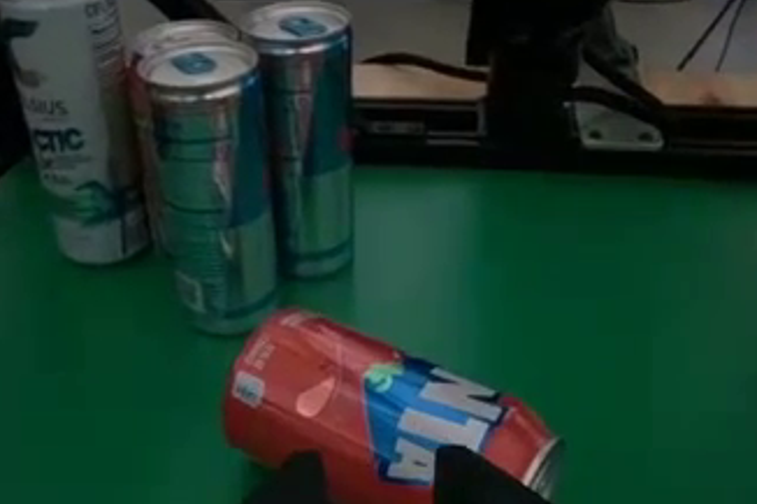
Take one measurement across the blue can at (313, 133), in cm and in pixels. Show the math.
True size: about 13.9 cm
Edge pixels: (292, 3), (336, 271)
Apparent size = sqrt((336 - 292)^2 + (271 - 3)^2) = 272 px
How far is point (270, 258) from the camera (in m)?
0.380
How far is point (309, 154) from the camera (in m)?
0.376
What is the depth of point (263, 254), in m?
0.374
